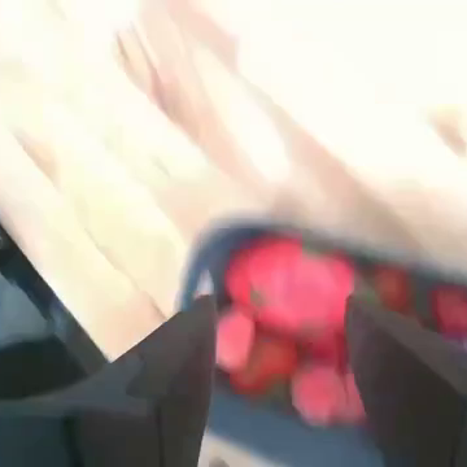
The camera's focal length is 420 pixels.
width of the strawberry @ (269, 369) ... 2.1 cm
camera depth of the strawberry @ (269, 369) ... 21.4 cm
